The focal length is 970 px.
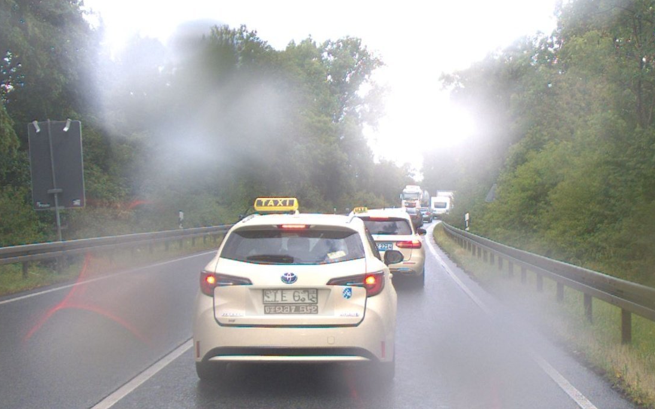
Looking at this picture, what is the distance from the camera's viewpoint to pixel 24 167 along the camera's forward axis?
27.4 meters

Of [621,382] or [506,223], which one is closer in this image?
[621,382]

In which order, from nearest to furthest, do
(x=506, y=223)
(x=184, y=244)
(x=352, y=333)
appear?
(x=352, y=333)
(x=184, y=244)
(x=506, y=223)

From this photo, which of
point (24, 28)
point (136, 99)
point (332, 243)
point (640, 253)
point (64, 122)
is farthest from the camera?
point (136, 99)

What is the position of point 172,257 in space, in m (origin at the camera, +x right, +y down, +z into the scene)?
(-4.59, 1.50, 29.13)

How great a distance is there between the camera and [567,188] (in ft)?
88.8

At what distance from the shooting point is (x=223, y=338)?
7661 mm

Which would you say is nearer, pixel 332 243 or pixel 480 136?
pixel 332 243

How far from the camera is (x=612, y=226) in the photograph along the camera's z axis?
2335 cm

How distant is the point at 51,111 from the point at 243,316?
891 inches

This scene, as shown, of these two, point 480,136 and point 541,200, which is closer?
point 541,200

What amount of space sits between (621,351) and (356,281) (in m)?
3.41

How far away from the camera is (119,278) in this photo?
2116 centimetres

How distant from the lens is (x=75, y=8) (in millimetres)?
29180

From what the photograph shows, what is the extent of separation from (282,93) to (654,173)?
177 feet

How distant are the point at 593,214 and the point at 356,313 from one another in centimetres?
2117

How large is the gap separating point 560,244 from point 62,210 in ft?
43.4

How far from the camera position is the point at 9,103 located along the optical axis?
28013 millimetres

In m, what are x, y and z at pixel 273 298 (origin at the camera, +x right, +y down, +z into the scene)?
(-0.42, 0.71, 7.66)

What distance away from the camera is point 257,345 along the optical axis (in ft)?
25.2

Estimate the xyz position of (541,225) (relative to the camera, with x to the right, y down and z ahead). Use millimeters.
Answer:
(6940, 654, 31056)

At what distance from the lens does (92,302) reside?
51.5ft

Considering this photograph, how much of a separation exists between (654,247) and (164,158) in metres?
27.6
